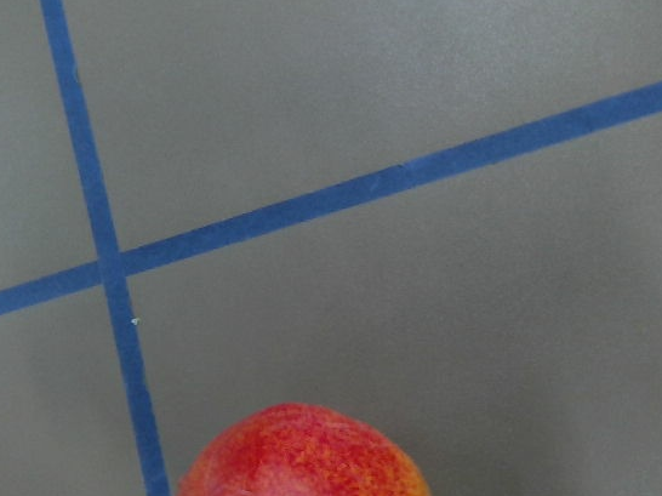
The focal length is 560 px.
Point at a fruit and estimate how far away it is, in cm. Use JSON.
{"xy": [298, 482], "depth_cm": 14.4}
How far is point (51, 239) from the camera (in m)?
0.233
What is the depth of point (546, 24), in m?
0.196
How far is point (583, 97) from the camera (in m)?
0.192
